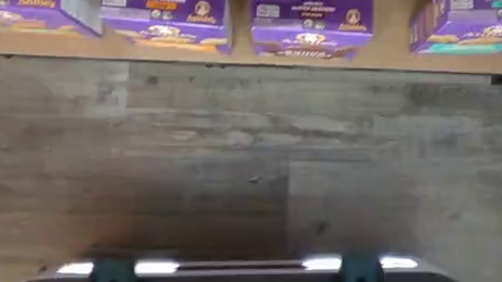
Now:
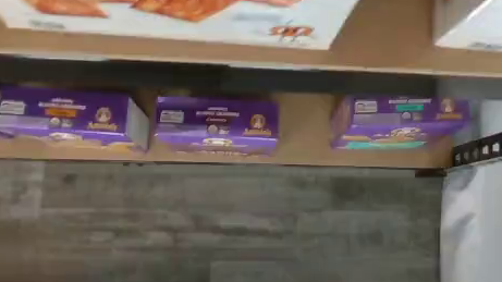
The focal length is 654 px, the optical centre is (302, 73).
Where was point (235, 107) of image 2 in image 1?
[331, 1]
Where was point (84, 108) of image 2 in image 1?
[184, 1]
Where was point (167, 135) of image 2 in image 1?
[262, 29]
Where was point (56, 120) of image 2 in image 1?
[156, 12]
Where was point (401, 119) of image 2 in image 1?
[497, 15]
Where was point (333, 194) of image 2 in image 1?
[409, 99]
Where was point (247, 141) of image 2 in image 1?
[341, 37]
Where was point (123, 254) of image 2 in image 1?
[206, 152]
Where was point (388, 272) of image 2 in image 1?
[462, 175]
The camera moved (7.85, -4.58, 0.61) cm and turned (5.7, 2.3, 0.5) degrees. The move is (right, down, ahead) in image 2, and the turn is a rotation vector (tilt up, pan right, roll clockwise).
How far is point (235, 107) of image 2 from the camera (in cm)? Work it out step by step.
Match in image 1: (331, 1)
Lens distortion: small
With the camera's turn undone = (331, 1) rotated by (-5.7, -2.3, -0.5) degrees = (304, 66)
Disparity in x = 304 − 235 = 69 px
Pixels from centre = 304 − 302 = 2 px
Depth = (focal length × move right − pixels from centre × move ahead) / disparity = (654 × 7.85 − 2 × 0.61) / 69 = (5133.9 − 1.22) / 69 = 5132.68 / 69 = 74.4 cm
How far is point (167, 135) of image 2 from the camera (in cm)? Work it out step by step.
Match in image 1: (262, 29)
Lens distortion: small
With the camera's turn undone = (262, 29) rotated by (-5.7, -2.3, -0.5) degrees = (236, 95)
Disparity in x = 236 − 167 = 69 px
Pixels from centre = 236 − 302 = -66 px
Depth = (focal length × move right − pixels from centre × move ahead) / disparity = (654 × 7.85 − (-66) × 0.61) / 69 = (5133.9 − (-40.26)) / 69 = 5174.16 / 69 = 75.0 cm
